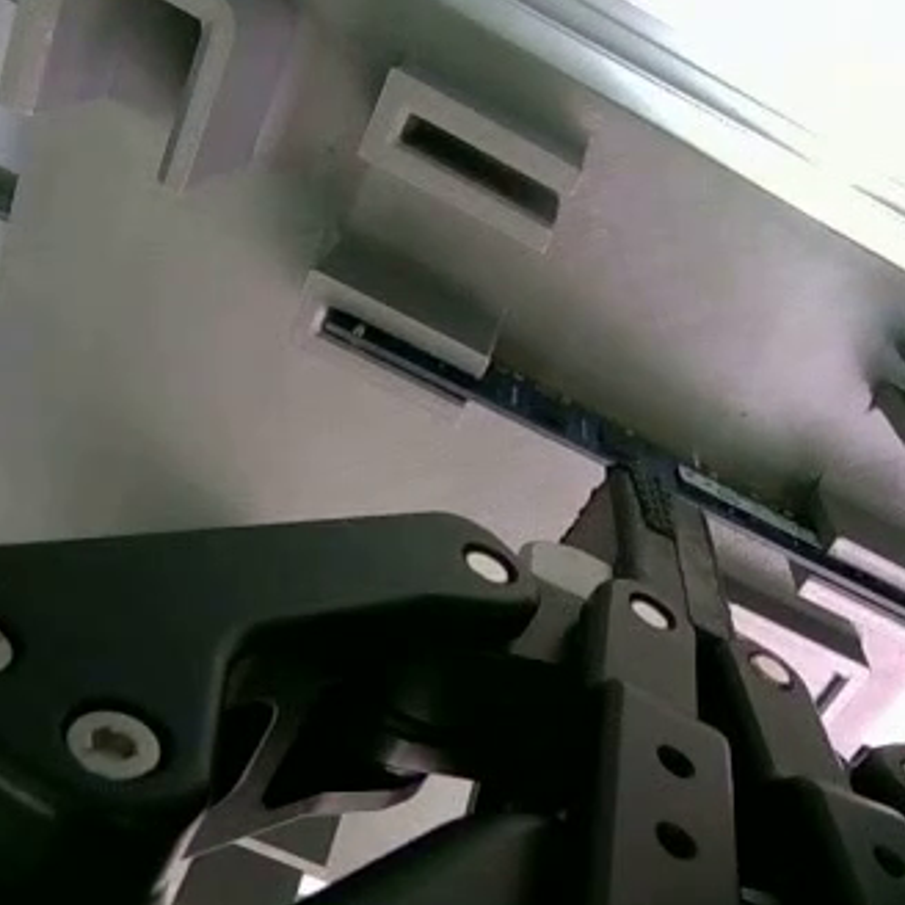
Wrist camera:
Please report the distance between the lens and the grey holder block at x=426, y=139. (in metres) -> 0.18 metres
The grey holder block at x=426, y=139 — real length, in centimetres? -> 4 centimetres
